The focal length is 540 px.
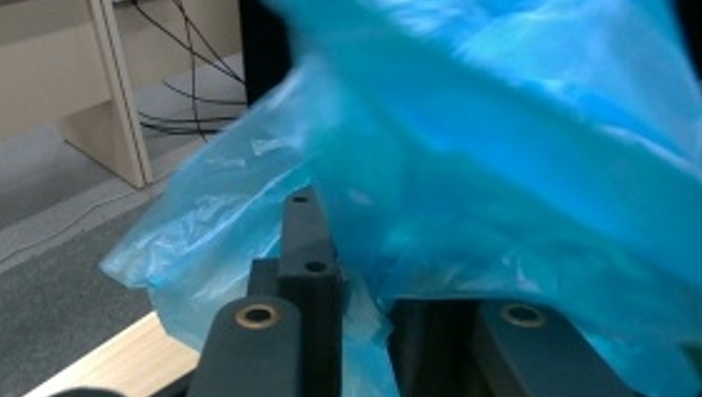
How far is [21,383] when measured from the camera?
3.612 ft

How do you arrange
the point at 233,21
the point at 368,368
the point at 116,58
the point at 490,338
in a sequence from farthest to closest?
1. the point at 233,21
2. the point at 116,58
3. the point at 368,368
4. the point at 490,338

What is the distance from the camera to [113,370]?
38.7 cm

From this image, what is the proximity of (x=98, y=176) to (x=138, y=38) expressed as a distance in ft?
1.708

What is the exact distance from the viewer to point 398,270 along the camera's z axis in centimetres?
8.4

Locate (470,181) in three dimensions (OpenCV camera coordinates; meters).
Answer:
(0.017, -0.002, 0.078)

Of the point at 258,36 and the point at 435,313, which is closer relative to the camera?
the point at 435,313

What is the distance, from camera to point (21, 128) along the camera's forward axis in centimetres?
137.4

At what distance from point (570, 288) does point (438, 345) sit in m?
0.022

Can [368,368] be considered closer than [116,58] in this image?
Yes

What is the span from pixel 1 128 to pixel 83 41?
1.026 ft

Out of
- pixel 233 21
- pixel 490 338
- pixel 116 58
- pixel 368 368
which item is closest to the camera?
pixel 490 338

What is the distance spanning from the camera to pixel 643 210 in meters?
0.077

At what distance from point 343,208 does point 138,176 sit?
5.737ft

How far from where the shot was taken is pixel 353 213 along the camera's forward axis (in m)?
0.083

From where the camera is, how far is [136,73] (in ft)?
5.101

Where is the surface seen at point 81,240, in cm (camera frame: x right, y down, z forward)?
(-76.8, 12.1, 149.0)

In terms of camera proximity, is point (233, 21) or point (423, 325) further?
point (233, 21)

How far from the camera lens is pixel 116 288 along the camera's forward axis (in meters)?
1.341

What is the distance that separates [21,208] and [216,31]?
82.3 cm

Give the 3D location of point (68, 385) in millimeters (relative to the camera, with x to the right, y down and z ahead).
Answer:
(-203, 135, 376)

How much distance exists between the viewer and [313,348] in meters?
0.082

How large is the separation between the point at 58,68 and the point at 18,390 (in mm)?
810
